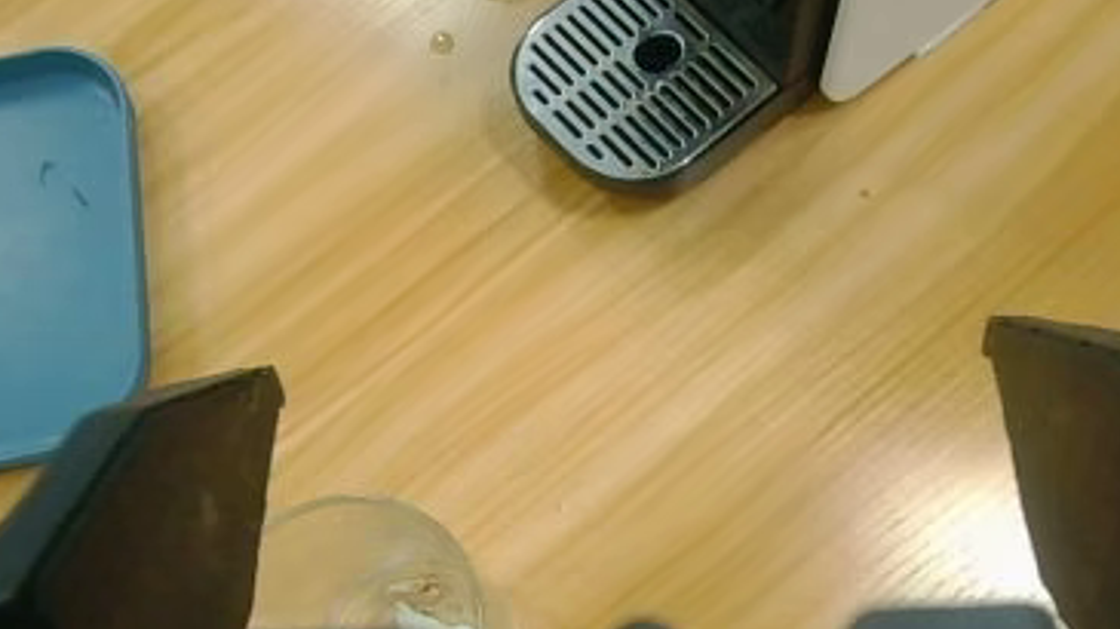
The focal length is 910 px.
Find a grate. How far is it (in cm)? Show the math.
Pixel: (627, 78)
Edges: (565, 153), (697, 12)
Apparent span = sqrt((697 - 565)^2 + (153 - 12)^2) = 193 px
Real span ≈ 7.5 cm
Distance = focal length * real span / apparent span = 910 * 7.5 / 193 = 35.4 cm
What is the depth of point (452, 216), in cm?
35.0
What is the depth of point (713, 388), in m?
0.328
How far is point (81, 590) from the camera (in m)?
0.078
